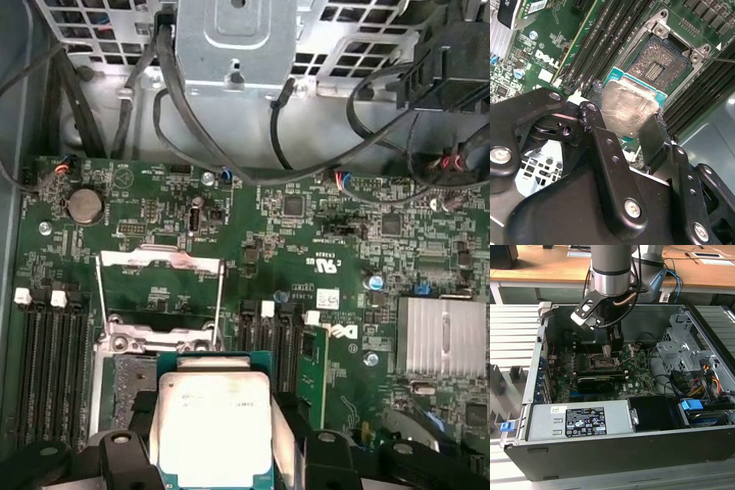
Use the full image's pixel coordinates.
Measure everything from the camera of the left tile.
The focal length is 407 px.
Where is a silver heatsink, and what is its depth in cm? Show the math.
Position in the image: (442, 334)
Endpoints: (398, 337), (486, 340)
Size in pixels = sqrt((486 - 398)^2 + (340 - 337)^2) = 88 px
Physical size ≈ 4.6 cm
Depth = focal length * physical size / size in pixels = 407 * 4.6 / 88 = 21.3 cm
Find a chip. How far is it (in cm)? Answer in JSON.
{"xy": [214, 420], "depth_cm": 15.3}
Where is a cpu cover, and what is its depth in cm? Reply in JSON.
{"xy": [159, 259], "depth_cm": 23.7}
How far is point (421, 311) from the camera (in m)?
0.23
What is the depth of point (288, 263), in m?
0.24
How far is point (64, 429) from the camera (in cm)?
23.1
